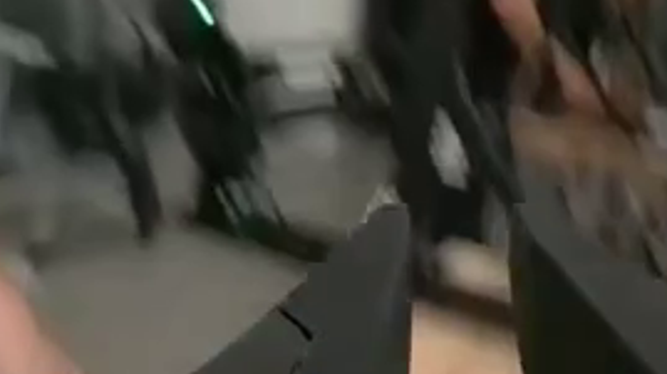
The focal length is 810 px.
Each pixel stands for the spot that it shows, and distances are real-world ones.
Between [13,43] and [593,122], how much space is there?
84.47 inches

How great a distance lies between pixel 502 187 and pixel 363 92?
0.277 meters

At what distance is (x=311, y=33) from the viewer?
13.075ft

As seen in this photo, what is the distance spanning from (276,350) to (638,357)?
0.030 metres

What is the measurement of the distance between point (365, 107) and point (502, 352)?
354mm

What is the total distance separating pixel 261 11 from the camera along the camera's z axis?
13.303ft

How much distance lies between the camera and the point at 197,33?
34.21 inches

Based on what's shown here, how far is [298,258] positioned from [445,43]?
30.0 centimetres

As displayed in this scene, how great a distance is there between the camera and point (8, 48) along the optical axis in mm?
3001

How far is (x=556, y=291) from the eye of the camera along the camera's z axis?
0.083 meters

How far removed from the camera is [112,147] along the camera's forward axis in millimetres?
814

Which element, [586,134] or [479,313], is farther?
[586,134]

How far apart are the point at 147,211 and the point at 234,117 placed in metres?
0.136

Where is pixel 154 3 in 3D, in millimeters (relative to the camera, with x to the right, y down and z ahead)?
(-183, -191, 842)

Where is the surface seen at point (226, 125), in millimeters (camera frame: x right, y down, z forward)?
(-115, -70, 899)

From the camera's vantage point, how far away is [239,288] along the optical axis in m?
2.739

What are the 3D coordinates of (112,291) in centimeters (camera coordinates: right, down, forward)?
(-67.5, 31.4, 261.2)

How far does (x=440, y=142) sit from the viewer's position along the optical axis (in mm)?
791

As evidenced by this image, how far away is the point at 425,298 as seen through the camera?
834 millimetres
